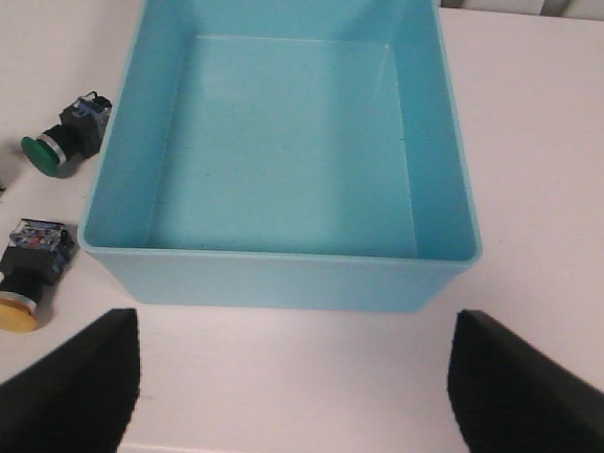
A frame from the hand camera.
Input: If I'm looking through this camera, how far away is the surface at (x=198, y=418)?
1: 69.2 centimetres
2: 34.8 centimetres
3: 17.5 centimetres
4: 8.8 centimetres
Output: 2
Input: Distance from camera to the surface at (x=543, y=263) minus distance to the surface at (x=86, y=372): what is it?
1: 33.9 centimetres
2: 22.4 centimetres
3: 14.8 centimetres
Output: 1
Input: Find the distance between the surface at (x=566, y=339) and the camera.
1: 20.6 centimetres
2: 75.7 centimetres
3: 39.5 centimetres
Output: 3
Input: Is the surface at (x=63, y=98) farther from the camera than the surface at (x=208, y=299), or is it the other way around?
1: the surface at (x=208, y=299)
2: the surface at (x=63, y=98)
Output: 2
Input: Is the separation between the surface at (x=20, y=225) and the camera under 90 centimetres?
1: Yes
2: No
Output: 1
